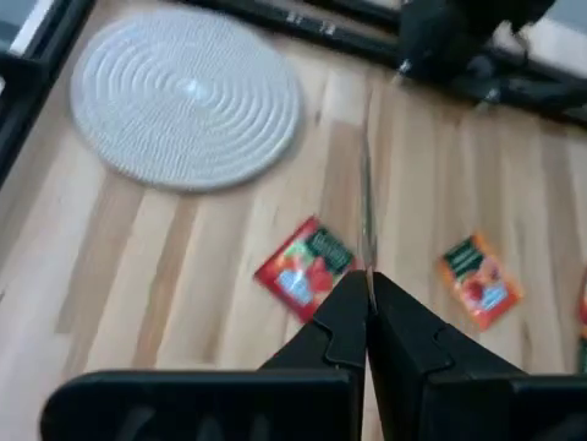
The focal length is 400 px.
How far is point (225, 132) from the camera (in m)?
0.360
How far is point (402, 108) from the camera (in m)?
0.438
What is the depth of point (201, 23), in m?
0.397
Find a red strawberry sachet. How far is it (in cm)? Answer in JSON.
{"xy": [301, 273], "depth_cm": 33.5}
